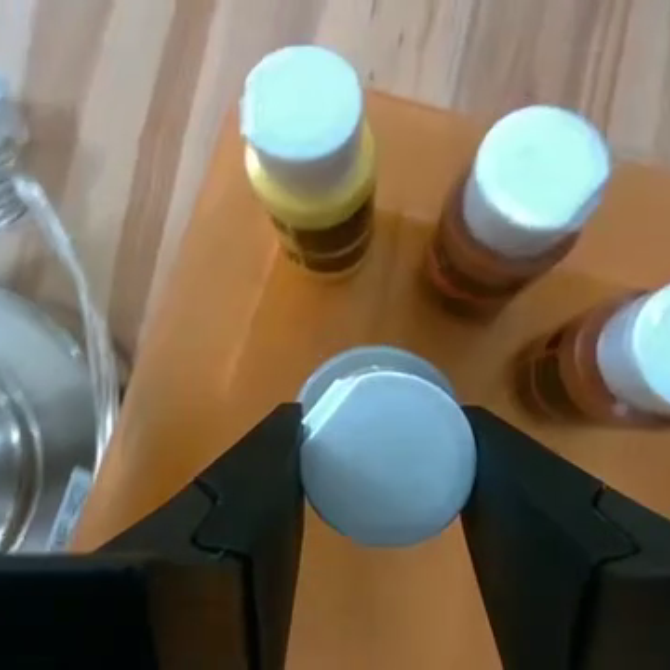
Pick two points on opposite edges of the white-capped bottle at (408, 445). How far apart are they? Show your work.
Real size ≈ 2.6 cm
Endpoints: (299, 448), (472, 444)
Size in the image = √((472 - 299)² + (448 - 444)²) = 173 px
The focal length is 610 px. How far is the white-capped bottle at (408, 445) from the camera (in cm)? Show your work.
Depth = focal length · real size / size in the image = 610 · 2.6 / 173 = 9.2 cm
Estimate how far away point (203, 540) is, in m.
0.062
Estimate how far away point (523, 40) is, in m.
0.231
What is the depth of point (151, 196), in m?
0.234
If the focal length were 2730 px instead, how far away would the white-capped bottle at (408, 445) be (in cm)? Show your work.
Depth = focal length · real size / size in the image = 2730 · 2.6 / 173 = 41.0 cm
